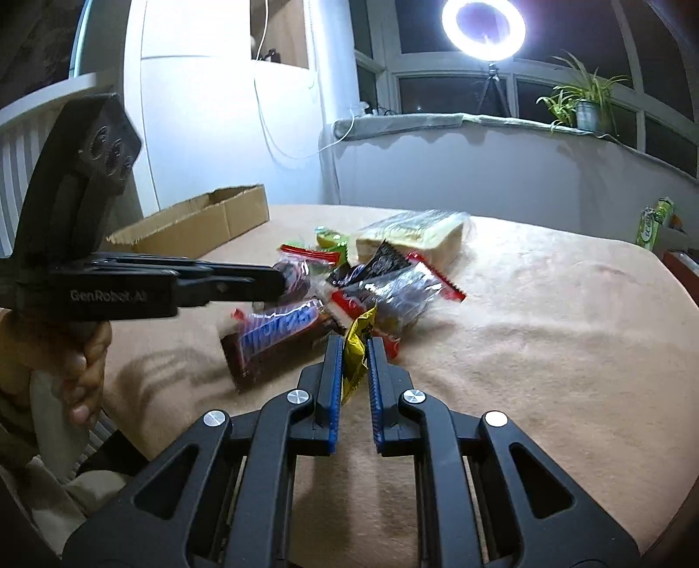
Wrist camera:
Along the camera's viewing axis, the cardboard box at 196,223 is 31.4 centimeters out.
Pixel 397,364 is farther from the camera than the yellow wrapper at 356,354 by 3.5 centimeters.
The distance from the camera to pixel 487,471 comes out to 5.1 centimeters.
